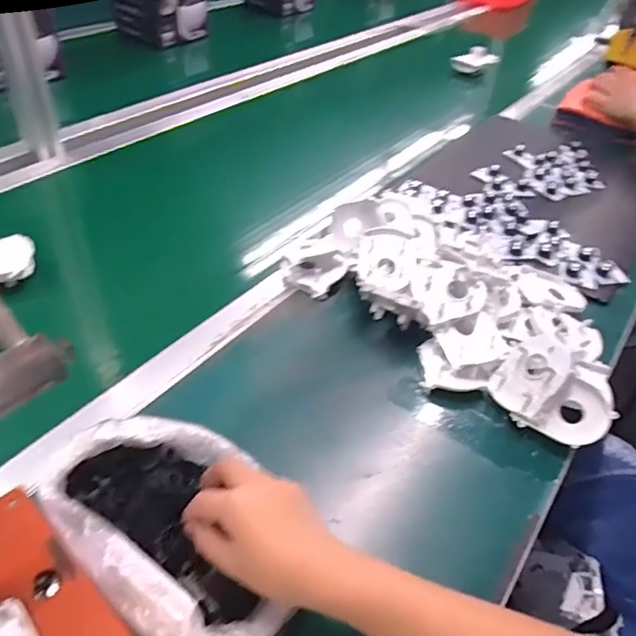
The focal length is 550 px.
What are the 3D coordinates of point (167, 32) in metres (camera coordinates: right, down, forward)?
(-0.330, -0.627, 1.199)

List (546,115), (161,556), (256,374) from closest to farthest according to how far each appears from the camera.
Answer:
(161,556) → (256,374) → (546,115)

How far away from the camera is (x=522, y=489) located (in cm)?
49.0

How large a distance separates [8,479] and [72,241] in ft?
1.97

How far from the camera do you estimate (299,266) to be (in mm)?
671

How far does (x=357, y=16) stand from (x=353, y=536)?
1.71 metres

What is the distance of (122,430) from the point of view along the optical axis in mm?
437

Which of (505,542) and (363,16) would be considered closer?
(505,542)

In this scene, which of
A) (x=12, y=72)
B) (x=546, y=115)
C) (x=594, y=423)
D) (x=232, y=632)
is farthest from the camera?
(x=546, y=115)

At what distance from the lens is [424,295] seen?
620 millimetres

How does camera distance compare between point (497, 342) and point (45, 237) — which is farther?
point (45, 237)

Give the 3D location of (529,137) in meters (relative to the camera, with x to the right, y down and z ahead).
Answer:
(0.396, -0.338, 1.023)

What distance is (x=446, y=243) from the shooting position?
680mm

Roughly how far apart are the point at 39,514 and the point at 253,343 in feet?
1.00

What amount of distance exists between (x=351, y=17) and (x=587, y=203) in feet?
3.94

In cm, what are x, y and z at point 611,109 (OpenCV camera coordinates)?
(54.7, -38.9, 101.8)

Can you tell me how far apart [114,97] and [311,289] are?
30.63 inches

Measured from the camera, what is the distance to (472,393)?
570 millimetres

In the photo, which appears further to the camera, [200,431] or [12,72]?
[12,72]

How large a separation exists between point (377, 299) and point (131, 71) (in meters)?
0.91

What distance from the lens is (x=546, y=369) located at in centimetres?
53.4

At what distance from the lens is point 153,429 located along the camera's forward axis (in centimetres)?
44.6

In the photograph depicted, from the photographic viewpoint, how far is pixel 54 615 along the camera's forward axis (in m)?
0.33
